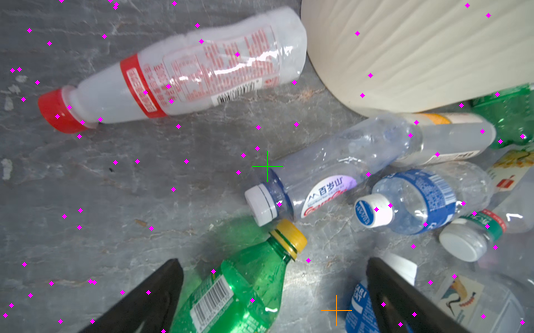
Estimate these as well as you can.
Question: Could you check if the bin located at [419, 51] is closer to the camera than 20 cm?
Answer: Yes.

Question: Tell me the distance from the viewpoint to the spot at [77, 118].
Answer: 13.9 cm.

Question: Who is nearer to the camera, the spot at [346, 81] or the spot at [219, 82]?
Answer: The spot at [219, 82].

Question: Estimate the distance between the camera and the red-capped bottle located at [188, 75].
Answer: 13.9 cm.

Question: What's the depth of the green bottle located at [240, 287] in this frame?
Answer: 13.7 cm.

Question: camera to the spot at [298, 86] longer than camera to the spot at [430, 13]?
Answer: Yes.

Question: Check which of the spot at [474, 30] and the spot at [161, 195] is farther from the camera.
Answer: The spot at [161, 195].

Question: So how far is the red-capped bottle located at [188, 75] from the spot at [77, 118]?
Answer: 8.8 cm.

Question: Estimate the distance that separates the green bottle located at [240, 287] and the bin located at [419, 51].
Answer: 20.8 cm.

